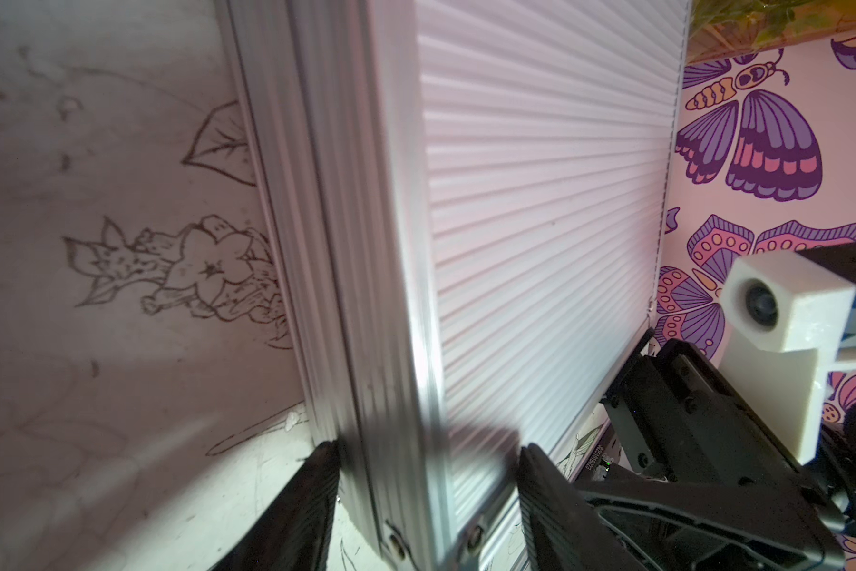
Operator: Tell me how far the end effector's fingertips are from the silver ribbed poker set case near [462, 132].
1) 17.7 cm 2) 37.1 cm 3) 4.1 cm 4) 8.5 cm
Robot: 4
